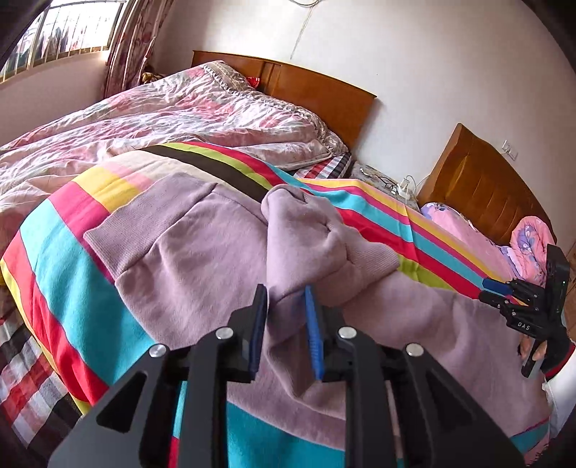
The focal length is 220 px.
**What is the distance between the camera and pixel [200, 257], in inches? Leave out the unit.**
6.5

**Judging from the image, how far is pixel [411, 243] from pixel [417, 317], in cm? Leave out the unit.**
22.6

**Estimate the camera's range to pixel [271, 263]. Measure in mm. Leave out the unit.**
147

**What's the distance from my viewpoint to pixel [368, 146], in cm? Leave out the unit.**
141.3

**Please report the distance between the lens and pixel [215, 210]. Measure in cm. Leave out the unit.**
20.4

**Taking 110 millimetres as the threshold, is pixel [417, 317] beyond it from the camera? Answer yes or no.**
yes

